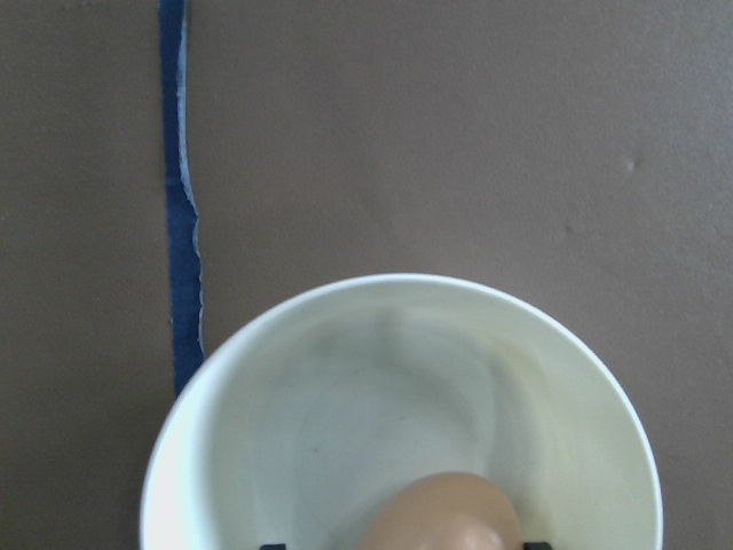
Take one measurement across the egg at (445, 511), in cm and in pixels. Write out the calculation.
Actual span ~ 4.0 cm
Edges: (381, 511), (514, 511)
Span in pixels = 514 - 381 = 133 px
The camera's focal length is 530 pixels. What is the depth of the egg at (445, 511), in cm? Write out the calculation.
Distance = focal length * actual span / span in pixels = 530 * 4.0 / 133 = 15.9 cm
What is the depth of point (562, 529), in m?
0.158
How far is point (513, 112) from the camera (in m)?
0.165
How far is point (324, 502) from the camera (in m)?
0.162
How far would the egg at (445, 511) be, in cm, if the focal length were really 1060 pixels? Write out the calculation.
Distance = focal length * actual span / span in pixels = 1060 * 4.0 / 133 = 31.9 cm
